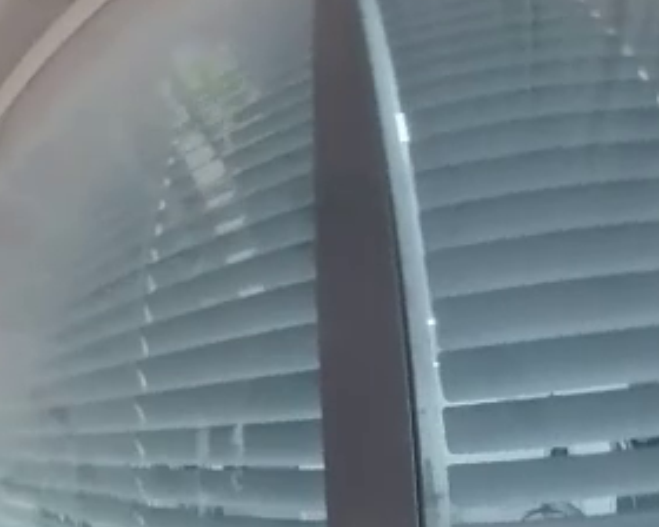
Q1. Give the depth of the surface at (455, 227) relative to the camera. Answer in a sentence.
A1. The surface at (455, 227) is at a depth of 15.6 cm.

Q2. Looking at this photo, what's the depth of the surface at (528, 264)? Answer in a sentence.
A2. Relative to the camera, the surface at (528, 264) sits at a depth of 13.7 cm.

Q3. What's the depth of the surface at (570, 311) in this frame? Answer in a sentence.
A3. The camera's distance to the surface at (570, 311) comes out to 12.1 cm.

